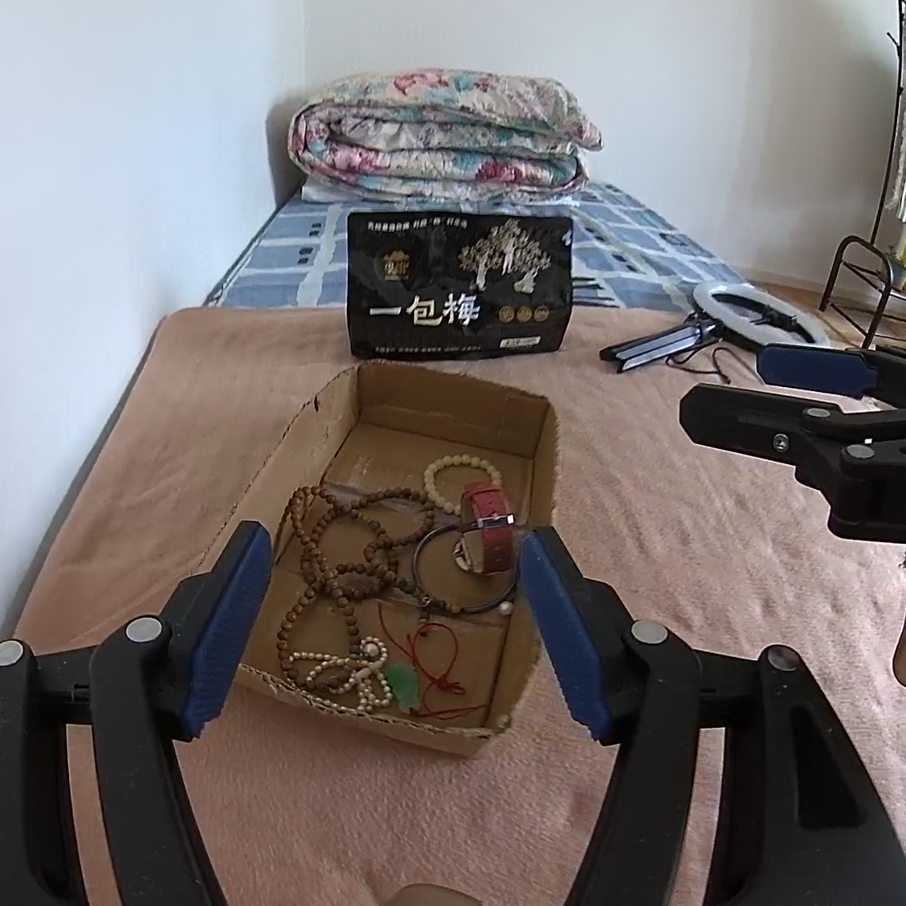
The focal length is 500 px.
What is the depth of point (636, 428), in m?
0.427
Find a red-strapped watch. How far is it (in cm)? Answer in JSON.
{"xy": [487, 533], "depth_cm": 27.4}
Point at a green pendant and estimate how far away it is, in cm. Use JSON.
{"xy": [403, 683], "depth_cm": 24.1}
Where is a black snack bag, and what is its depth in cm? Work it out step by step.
Location: (459, 285)
Edge pixels: (459, 211), (459, 359)
Size in pixels = 359 - 211 = 148 px
True size ≈ 15.1 cm
Depth = focal length · true size / size in pixels = 500 · 15.1 / 148 = 51.0 cm
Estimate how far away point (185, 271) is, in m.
0.627
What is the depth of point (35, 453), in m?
0.325
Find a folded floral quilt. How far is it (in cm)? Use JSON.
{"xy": [438, 133], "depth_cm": 101.0}
